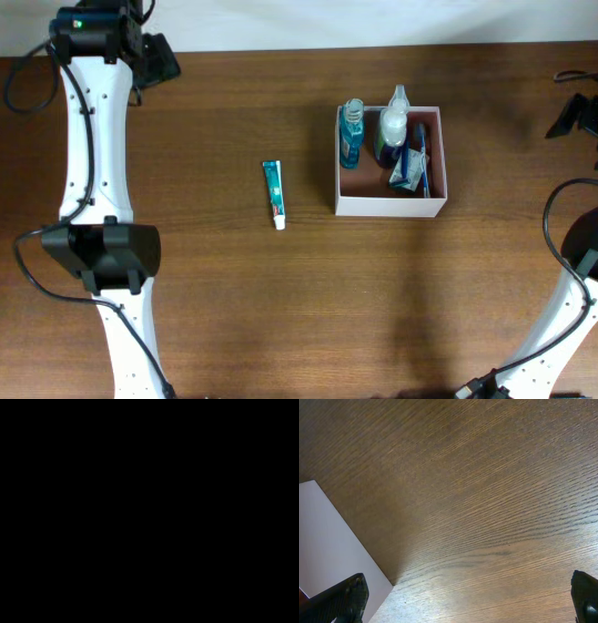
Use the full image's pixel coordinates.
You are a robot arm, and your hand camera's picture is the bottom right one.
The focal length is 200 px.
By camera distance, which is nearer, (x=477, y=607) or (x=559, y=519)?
(x=559, y=519)

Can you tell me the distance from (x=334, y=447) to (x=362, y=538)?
0.126m

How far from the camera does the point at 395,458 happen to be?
0.232 meters

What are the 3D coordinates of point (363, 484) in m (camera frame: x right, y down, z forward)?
(-0.105, -0.034, 0.260)

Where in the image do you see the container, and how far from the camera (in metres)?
[317, 542], 0.252 metres

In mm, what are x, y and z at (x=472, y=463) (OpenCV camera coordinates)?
(25, -49, 208)

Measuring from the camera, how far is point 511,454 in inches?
7.57

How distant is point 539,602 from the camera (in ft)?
0.830

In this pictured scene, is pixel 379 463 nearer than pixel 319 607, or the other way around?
pixel 319 607

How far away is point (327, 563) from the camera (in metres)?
0.252

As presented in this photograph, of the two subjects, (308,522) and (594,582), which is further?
(308,522)

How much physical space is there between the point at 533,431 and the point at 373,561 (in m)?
0.275

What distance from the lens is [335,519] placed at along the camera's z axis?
0.930 feet

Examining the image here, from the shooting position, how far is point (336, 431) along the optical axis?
242 millimetres

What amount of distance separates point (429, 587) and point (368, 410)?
0.240 meters

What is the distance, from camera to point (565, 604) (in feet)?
0.794

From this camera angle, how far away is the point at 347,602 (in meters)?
0.084
